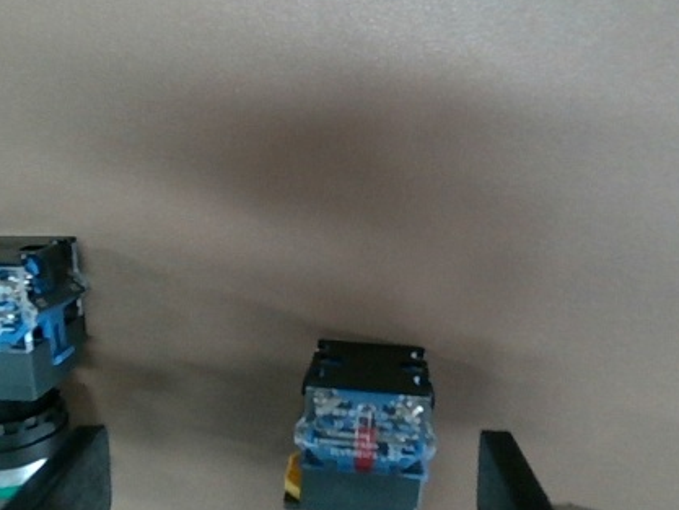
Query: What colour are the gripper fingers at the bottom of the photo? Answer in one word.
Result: black
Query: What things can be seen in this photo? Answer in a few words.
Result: two small electrical components, gripper fingers, a plain surface
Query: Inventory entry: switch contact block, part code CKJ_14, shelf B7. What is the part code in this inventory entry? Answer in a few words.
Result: CKJ_14
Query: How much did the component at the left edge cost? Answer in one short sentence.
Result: I can't tell its price from the photo.
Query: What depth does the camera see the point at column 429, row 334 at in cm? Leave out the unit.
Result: 18.8
